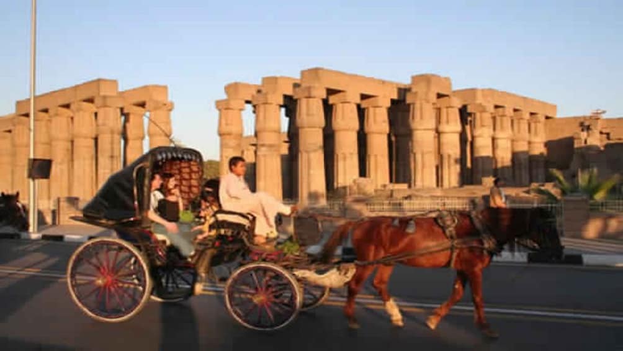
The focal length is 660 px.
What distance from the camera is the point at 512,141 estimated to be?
137ft

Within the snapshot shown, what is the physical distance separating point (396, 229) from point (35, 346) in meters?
3.74

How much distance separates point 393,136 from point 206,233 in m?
29.6

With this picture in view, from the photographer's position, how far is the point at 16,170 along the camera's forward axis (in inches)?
1724

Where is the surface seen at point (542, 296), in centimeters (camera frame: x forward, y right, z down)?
(874, 307, 160)

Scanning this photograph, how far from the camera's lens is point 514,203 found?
20.6m

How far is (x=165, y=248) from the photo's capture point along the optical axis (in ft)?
26.1

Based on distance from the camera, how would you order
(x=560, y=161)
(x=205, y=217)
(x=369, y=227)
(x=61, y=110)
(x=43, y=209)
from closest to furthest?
(x=369, y=227), (x=205, y=217), (x=43, y=209), (x=61, y=110), (x=560, y=161)

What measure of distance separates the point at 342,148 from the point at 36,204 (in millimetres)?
12347

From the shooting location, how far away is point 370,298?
341 inches

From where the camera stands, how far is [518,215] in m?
6.64

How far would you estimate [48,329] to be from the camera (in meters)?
6.98

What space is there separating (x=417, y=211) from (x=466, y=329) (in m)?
14.3

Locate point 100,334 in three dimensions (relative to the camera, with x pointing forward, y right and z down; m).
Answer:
(6.84, -2.19, 1.65)

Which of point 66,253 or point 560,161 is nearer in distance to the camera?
point 66,253

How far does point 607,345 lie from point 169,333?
423 centimetres

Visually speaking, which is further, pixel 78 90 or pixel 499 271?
pixel 78 90

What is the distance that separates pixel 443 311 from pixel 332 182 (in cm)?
2941

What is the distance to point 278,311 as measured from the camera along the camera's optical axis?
22.9ft

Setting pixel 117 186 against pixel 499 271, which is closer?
pixel 117 186

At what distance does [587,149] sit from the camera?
1430 inches

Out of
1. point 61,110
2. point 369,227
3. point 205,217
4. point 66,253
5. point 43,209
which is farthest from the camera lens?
point 61,110

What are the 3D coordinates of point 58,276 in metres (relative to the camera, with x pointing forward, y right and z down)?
(11.20, -4.32, 1.71)
